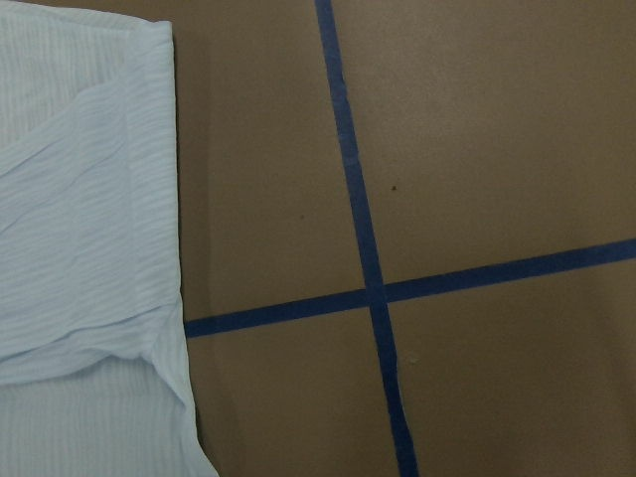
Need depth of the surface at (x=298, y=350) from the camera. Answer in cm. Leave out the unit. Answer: 25.3
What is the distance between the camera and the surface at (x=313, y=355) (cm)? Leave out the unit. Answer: 25.1
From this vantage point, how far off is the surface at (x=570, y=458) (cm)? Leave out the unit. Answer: 22.2
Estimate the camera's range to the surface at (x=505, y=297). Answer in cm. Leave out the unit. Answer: 23.9
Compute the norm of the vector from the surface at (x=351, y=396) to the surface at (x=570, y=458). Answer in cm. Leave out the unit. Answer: 11.0
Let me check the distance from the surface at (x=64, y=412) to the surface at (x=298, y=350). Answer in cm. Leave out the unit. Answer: 14.5
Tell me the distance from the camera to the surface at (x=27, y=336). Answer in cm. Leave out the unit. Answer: 27.6
